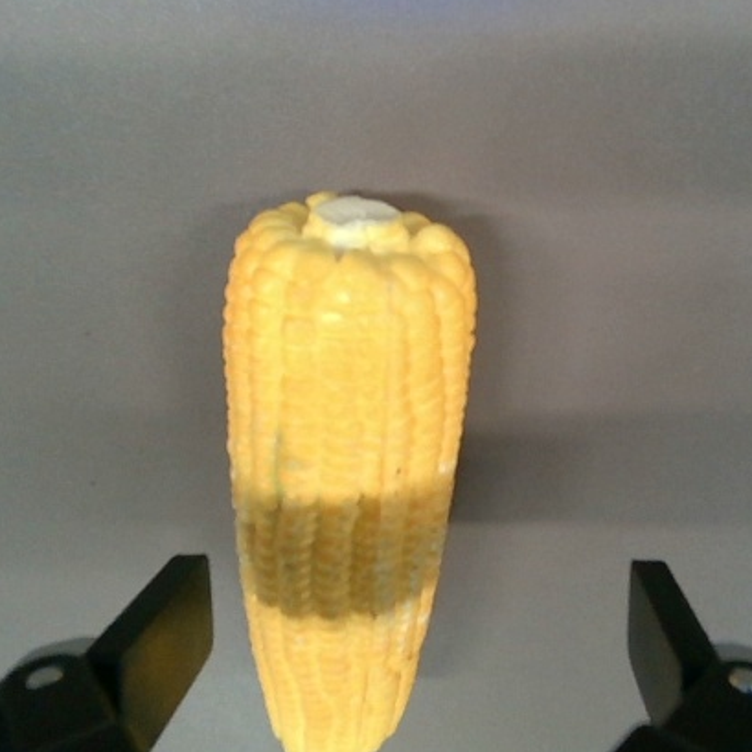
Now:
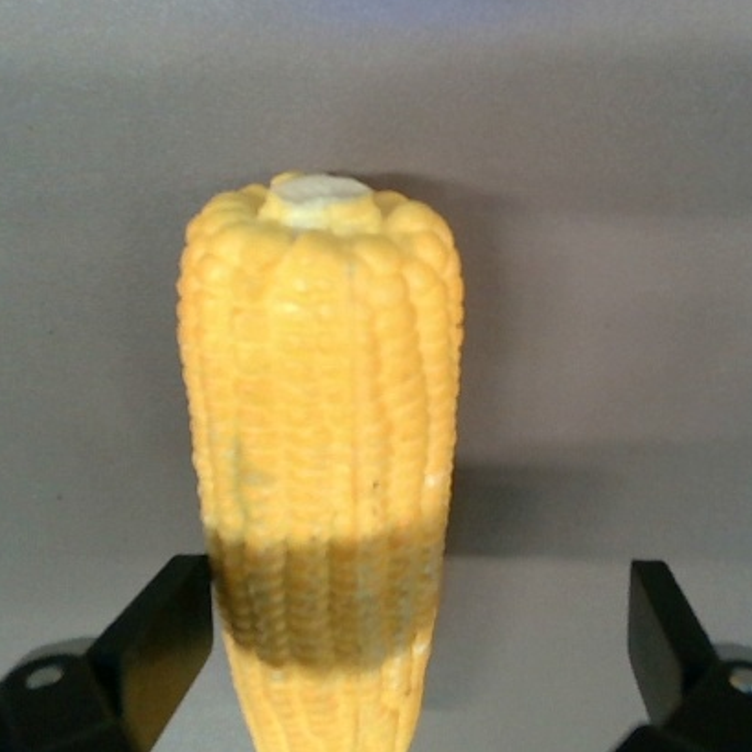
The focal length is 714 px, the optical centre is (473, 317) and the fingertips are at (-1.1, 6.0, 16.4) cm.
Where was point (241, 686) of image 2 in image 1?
[262, 651]
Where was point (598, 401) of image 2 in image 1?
[594, 378]
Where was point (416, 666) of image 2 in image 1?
[418, 634]
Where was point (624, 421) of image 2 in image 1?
[618, 397]
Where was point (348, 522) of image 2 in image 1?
[373, 503]
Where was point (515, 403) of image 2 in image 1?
[518, 379]
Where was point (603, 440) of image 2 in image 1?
[598, 414]
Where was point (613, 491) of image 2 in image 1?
[607, 462]
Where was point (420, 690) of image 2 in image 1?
[418, 656]
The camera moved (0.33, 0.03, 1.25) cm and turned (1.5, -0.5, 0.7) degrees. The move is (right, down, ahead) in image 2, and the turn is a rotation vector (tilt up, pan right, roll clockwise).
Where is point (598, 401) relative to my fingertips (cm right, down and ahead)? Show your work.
Same point in image 1: (594, 378)
Lens distortion: small
Corrected for the turn = (594, 378) rotated by (-1.5, 0.5, -0.7) degrees = (602, 395)
Disparity in y = 395 - 401 = -6 px, too small to triangulate
Depth ~ 16.3 cm
Right of the camera = (x - centre x) * depth / focal length = (598 - 473) * 16.3 / 714 = 2.9 cm
Down from the camera = (y - centre y) * depth / focal length = (401 - 317) * 16.3 / 714 = 1.9 cm
From the fingertips = (right, down, depth) - fingertips = (2.9, 1.9, 16.3) - (-1.1, 6.0, 16.4) = (4.0, -4.1, -0.1) cm
Would the fingertips close on that exact spot? no
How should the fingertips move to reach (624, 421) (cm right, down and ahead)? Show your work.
Same point in image 1: (618, 397)
Lens distortion: small
Corrected for the turn = (618, 397) rotated by (-1.5, 0.5, -0.7) degrees = (626, 414)
Disparity in y = 414 - 421 = -7 px, too small to triangulate
Depth ~ 16.5 cm
Right of the camera = (x - centre x) * depth / focal length = (624 - 473) * 16.5 / 714 = 3.5 cm
Down from the camera = (y - centre y) * depth / focal length = (421 - 317) * 16.5 / 714 = 2.4 cm
From the fingertips = (right, down, depth) - fingertips = (3.5, 2.4, 16.5) - (-1.1, 6.0, 16.4) = (4.6, -3.6, 0.1) cm
Would the fingertips close on that exact spot? no
